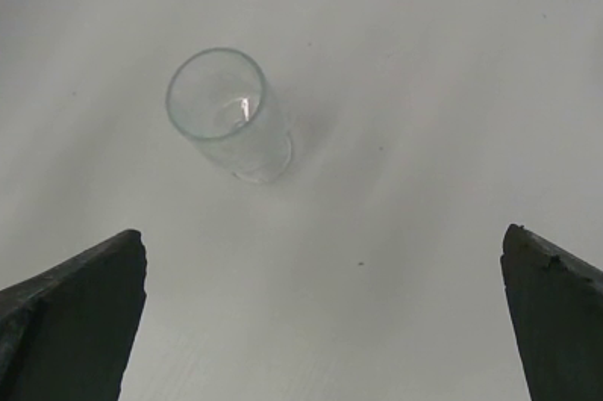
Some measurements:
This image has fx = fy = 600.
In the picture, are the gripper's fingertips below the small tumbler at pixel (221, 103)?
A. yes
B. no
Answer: A
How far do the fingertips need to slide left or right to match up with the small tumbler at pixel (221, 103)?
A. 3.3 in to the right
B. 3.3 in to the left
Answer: B
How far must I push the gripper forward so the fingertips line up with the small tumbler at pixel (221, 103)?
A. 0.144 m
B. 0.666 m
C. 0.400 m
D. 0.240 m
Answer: D
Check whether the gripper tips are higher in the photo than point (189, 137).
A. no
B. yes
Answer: A
